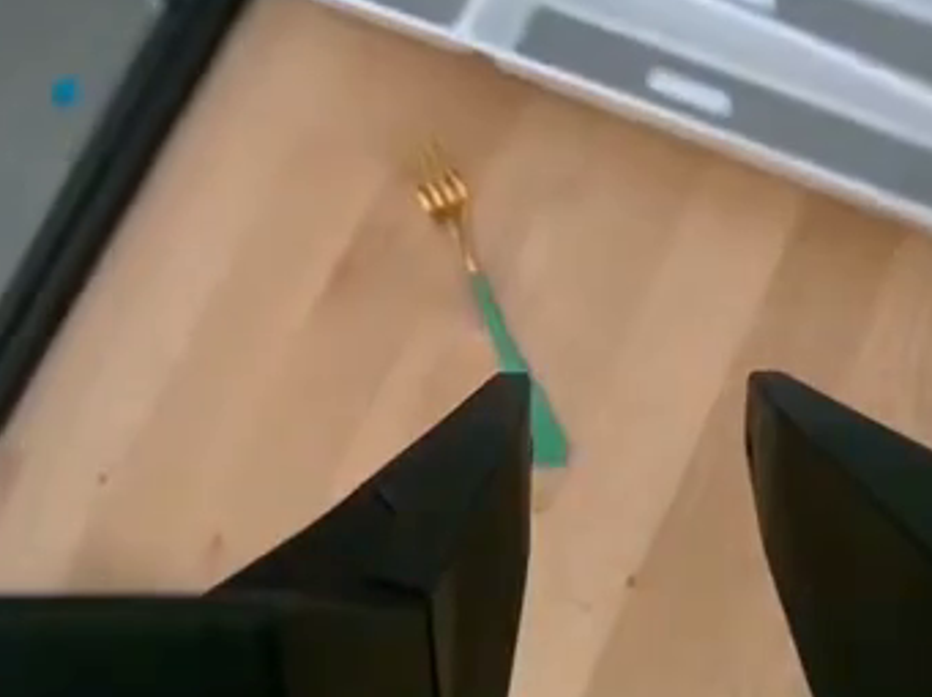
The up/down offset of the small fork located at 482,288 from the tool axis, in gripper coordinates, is 0.09 m down.
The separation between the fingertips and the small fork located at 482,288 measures 0.31 m.
